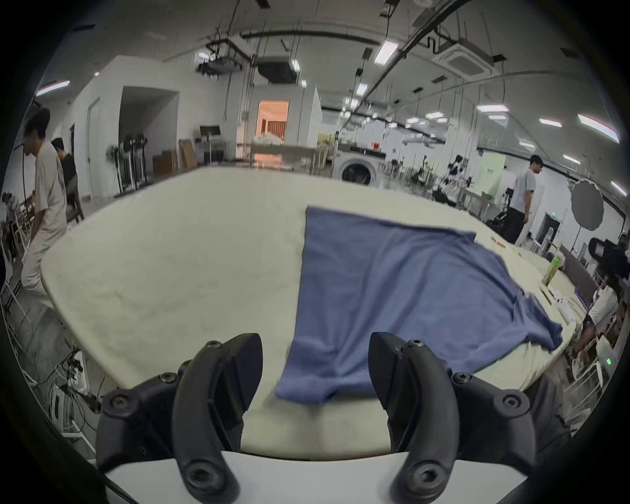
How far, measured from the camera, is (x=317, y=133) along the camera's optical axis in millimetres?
6635

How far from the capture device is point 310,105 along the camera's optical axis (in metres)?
5.29

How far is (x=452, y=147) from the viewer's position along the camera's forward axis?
16.137 ft

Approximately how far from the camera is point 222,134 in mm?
5122

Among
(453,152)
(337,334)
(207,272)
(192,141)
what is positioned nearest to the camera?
(337,334)

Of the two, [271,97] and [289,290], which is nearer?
[289,290]

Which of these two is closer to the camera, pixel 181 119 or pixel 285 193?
pixel 285 193

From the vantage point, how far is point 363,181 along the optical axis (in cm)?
213.6

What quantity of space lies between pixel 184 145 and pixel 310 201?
559.8 centimetres

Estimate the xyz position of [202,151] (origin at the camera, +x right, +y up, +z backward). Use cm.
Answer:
(-360.6, 323.0, -466.5)

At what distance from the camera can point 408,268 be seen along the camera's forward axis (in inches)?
13.39

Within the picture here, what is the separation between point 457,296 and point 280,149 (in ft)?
6.91

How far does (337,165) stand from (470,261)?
1910mm

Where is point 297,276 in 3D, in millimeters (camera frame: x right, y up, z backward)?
(-28, -37, -286)

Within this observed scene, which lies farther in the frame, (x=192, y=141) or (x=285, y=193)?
(x=192, y=141)

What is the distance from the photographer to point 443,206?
1.08 meters

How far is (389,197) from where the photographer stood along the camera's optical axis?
2.918 ft

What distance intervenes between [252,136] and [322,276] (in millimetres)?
7500

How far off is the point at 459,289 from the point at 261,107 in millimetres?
7687

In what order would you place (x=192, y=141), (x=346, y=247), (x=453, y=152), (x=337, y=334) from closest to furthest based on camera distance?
1. (x=337, y=334)
2. (x=346, y=247)
3. (x=192, y=141)
4. (x=453, y=152)

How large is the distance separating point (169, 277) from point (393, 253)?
0.42 metres

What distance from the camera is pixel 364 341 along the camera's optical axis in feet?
0.66

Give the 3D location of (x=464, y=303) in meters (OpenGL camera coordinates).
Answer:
(0.286, -0.098, -0.275)
